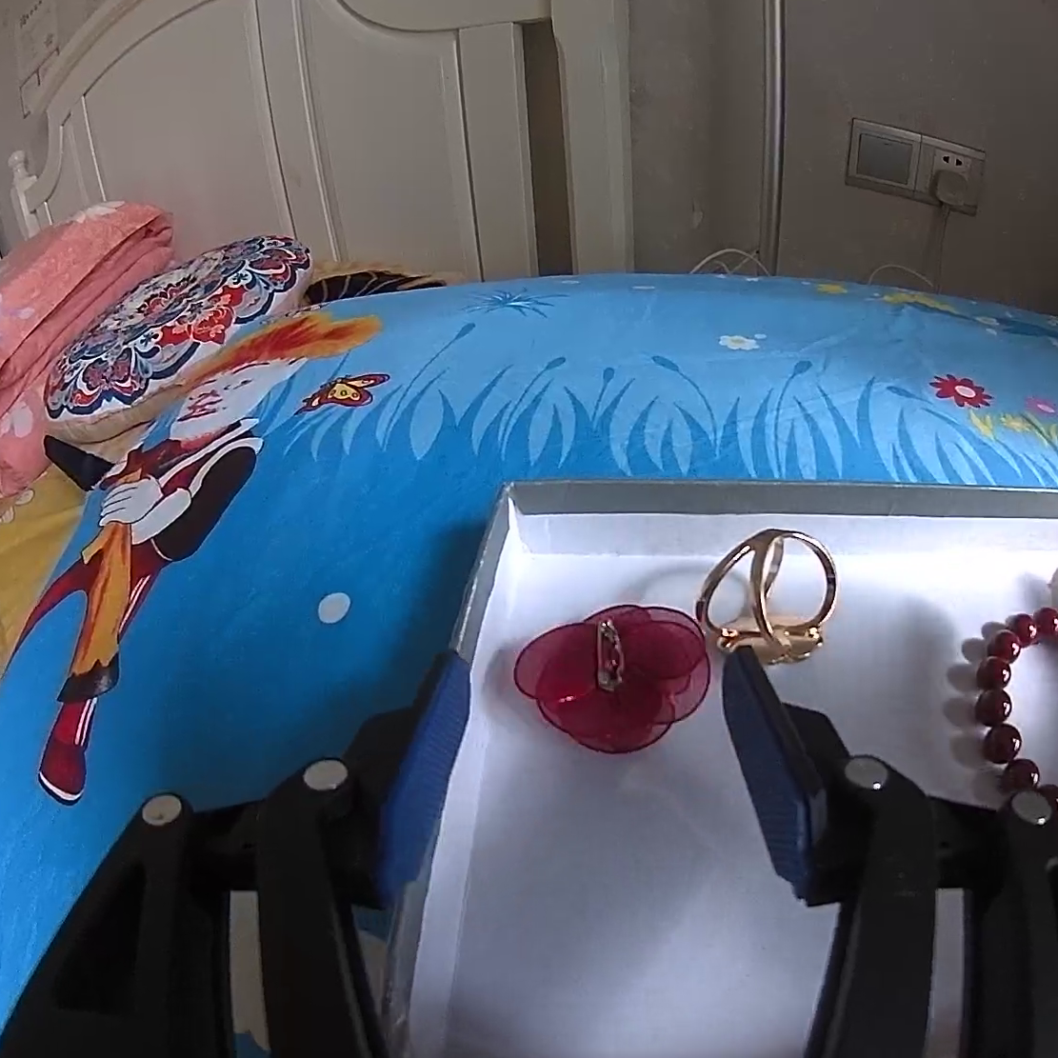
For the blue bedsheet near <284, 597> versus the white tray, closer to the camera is the white tray.
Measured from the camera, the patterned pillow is 0.433 metres away.
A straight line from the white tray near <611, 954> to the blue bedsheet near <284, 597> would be 0.161 metres long.
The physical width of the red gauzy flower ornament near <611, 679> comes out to 0.045 metres.
